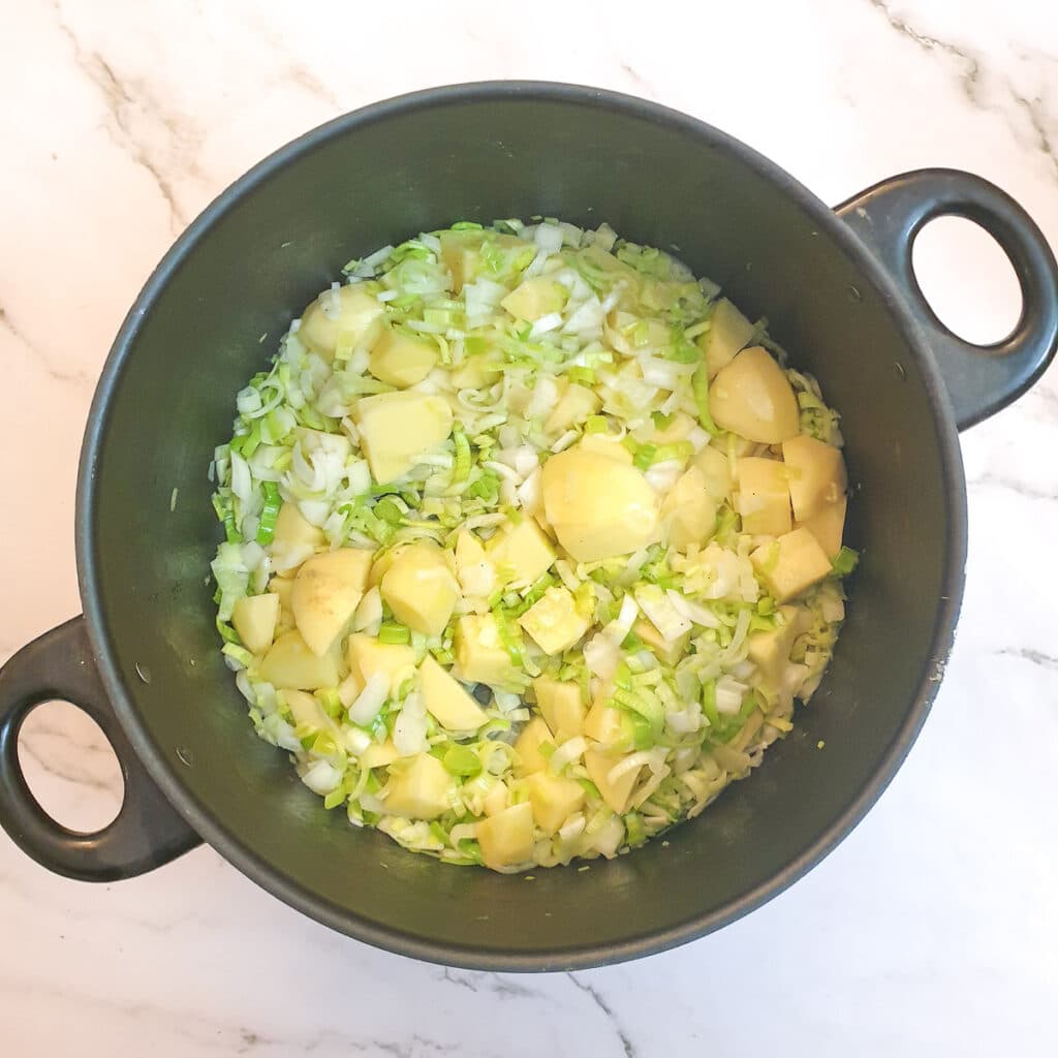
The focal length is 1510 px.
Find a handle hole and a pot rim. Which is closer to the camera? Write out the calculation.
Handle hole: pixel (967, 279), depth ≈ 48.0 cm
Pot rim: pixel (336, 912), depth ≈ 39.6 cm
Depths: 39.6 < 48.0
Closer: pot rim
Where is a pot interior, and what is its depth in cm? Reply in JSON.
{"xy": [276, 282], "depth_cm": 45.6}
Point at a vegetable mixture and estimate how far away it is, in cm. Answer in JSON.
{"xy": [528, 542], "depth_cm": 46.1}
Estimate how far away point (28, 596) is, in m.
0.480
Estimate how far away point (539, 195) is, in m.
0.463
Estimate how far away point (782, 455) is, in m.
0.466
